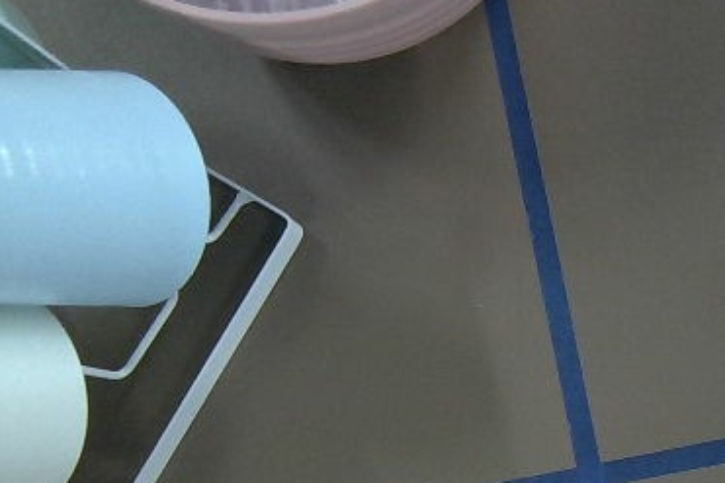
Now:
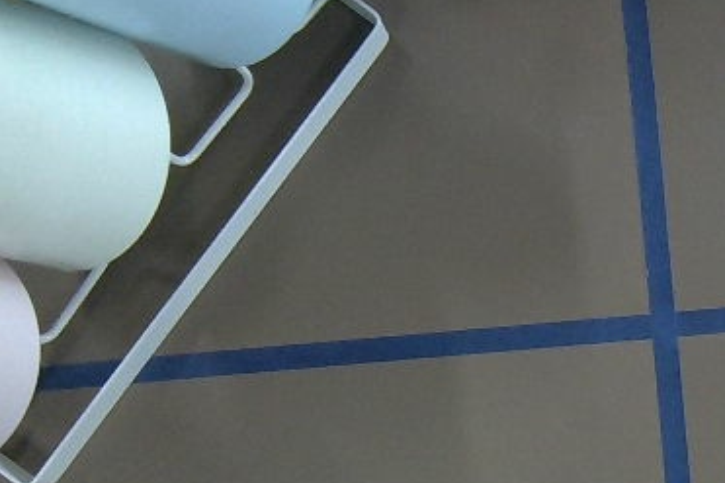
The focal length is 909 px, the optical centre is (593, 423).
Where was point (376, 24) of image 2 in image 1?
[287, 224]
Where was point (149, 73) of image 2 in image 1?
[58, 327]
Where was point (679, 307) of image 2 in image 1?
[603, 458]
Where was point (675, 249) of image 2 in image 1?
[594, 402]
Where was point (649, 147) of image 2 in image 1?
[559, 308]
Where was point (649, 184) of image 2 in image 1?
[563, 343]
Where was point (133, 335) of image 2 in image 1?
out of view
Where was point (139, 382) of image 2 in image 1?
out of view
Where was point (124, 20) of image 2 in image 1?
[25, 300]
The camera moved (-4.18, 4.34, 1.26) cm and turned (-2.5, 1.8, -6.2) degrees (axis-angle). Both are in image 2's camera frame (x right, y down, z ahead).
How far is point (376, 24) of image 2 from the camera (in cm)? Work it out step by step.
Same point in image 1: (287, 224)
Lens distortion: small
With the camera's turn undone = (287, 224) rotated by (2.5, -1.8, 6.2) degrees = (277, 145)
Shift in y = 145 − 24 = 121 px
Pixels from centre = 145 − 423 = -278 px
Depth = (focal length × move down − pixels from centre × move ahead) ÷ shift = (909 × 4.34 − (-278) × 1.26) ÷ 121 = (3945.06 − (-350.28)) ÷ 121 = 4295.34 ÷ 121 = 35.5 cm
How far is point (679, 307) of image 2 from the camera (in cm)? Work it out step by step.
Same point in image 1: (603, 458)
Lens distortion: small
With the camera's turn undone = (603, 458) rotated by (2.5, -1.8, 6.2) degrees = (573, 418)
Shift in y = 418 − 307 = 111 px
Pixels from centre = 418 − 423 = -5 px
Depth = (focal length × move down − pixels from centre × move ahead) ÷ shift = (909 × 4.34 − (-5) × 1.26) ÷ 111 = (3945.06 − (-6.3)) ÷ 111 = 3951.36 ÷ 111 = 35.6 cm
